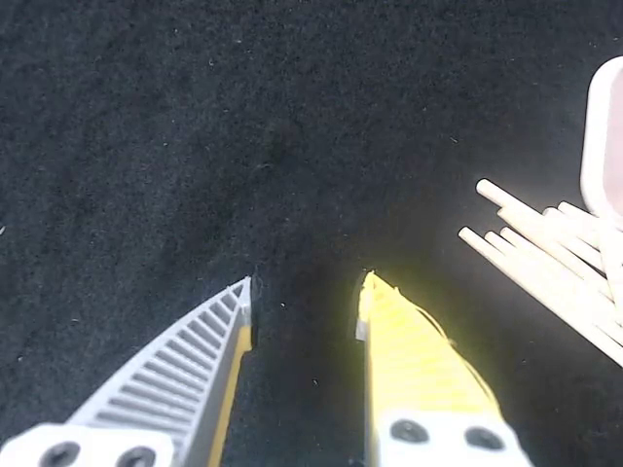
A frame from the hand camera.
(1) How far into the scene is the point at (481, 66), counting from the camera? (in millimetres) Digits only.
Solution: 173
(2) From where this photo was taken, how far away is the point at (58, 41)? (in millimetres) Digits only.
Solution: 158
(3) Find the distance between the point at (547, 19) and the camera. (in millimetres) Digits only.
Solution: 178
(4) Estimate the distance that separates the point at (481, 66) and the point at (547, 19). (in millimetres) Digits only.
Solution: 36
(5) Camera-to-point at (54, 279) range? (in millimetres) Digits only.
Solution: 149
(6) how far away is the point at (610, 442) from the camera in this shot
(in millimetres) Digits only.
Solution: 163
